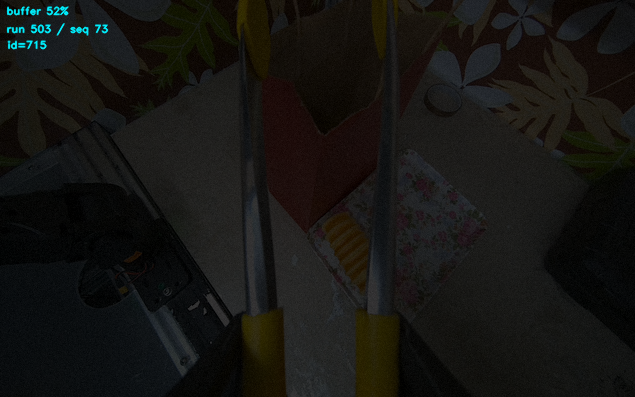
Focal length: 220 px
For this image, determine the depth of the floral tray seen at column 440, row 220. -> It's roughly 43.3 centimeters from the lens.
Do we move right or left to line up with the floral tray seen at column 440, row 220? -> The floral tray seen at column 440, row 220? right.
